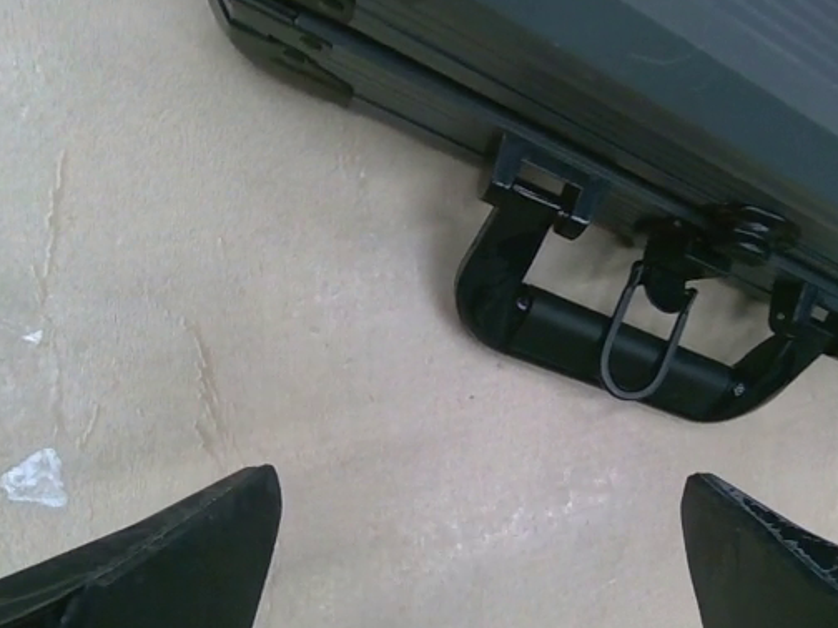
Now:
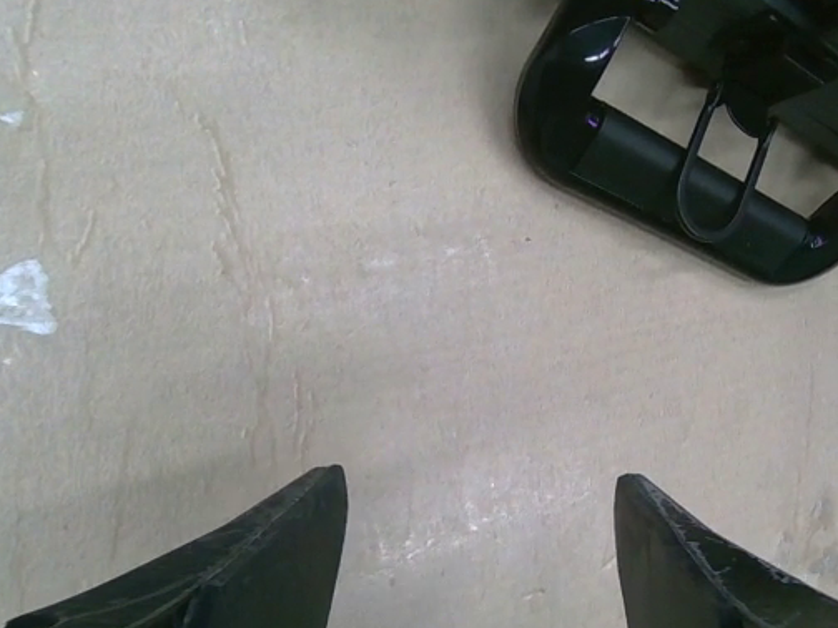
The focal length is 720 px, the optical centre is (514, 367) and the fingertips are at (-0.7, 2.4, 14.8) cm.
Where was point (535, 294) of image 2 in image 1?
[479, 443]
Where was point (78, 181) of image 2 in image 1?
[86, 382]
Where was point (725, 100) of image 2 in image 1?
[644, 281]
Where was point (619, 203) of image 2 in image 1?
[552, 367]
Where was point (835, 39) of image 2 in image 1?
[727, 249]
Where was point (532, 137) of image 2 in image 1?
[471, 318]
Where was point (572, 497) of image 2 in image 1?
[512, 616]
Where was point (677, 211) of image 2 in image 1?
[603, 377]
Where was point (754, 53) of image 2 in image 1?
[666, 247]
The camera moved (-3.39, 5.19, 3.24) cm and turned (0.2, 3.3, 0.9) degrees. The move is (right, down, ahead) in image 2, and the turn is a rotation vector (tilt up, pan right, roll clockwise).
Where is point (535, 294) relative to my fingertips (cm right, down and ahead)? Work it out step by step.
Match in image 1: (479, 443)
Lens distortion: small
Without the rotation = (479, 443) rotated by (-0.2, -3.3, -0.9) degrees = (438, 447)
Parallax in y = 447 - 294 = 153 px
Pixels from centre = 447 - 367 = 80 px
Depth = (focal length × move down - pixels from centre × move ahead) / parallax = (720 × 5.19 - 80 × 3.24) / 153 = (3736.8 - 259.2) / 153 = 3477.6 / 153 = 22.7 cm
Right of the camera = (x - centre x) × depth / focal length = (535 - 514) × 22.7 / 720 = 0.7 cm
Down from the camera = (y - centre y) × depth / focal length = (294 - 367) × 22.7 / 720 = -2.3 cm
From the fingertips = (right, down, depth) - fingertips = (0.7, -2.3, 22.7) - (-0.7, 2.4, 14.8) = (1.4, -4.7, 7.9) cm
Is that point where the fingertips would close? no
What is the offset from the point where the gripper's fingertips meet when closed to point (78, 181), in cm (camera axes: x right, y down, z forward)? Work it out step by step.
Match in image 1: (86, 382)
Lens distortion: small
Without the rotation = (86, 382) rotated by (-0.2, -3.3, -0.9) degrees = (28, 392)
Parallax in y = 392 - 181 = 211 px
Pixels from centre = 392 - 367 = 25 px
Depth = (focal length × move down - pixels from centre × move ahead) / parallax = (720 × 5.19 - 25 × 3.24) / 211 = (3736.8 - 81) / 211 = 3655.8 / 211 = 17.3 cm
Right of the camera = (x - centre x) × depth / focal length = (78 - 514) × 17.3 / 720 = -10.5 cm
Down from the camera = (y - centre y) × depth / focal length = (181 - 367) × 17.3 / 720 = -4.5 cm
From the fingertips = (right, down, depth) - fingertips = (-10.5, -4.5, 17.3) - (-0.7, 2.4, 14.8) = (-9.8, -6.9, 2.5) cm
Is that point where the fingertips would close? no
